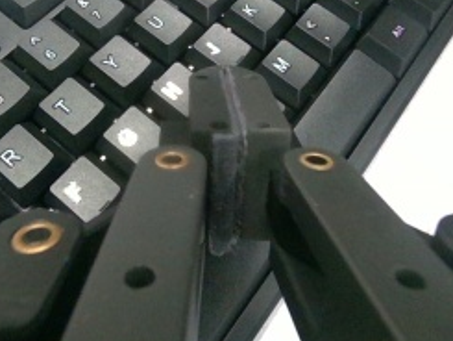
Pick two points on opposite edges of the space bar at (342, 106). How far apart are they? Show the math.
Actual size ≈ 1.6 cm
Edge pixels: (322, 92), (367, 124)
Size in the image = sqrt((367 - 322)^2 + (124 - 92)^2) = 55 px
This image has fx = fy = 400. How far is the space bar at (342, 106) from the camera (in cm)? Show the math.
Distance = focal length * actual size / size in the image = 400 * 1.6 / 55 = 11.6 cm
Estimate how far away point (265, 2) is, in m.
0.127
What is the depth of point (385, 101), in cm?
12.3
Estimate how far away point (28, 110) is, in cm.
11.0
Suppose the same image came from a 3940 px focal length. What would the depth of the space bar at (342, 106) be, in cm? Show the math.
Distance = focal length * actual size / size in the image = 3940 * 1.6 / 55 = 114.6 cm
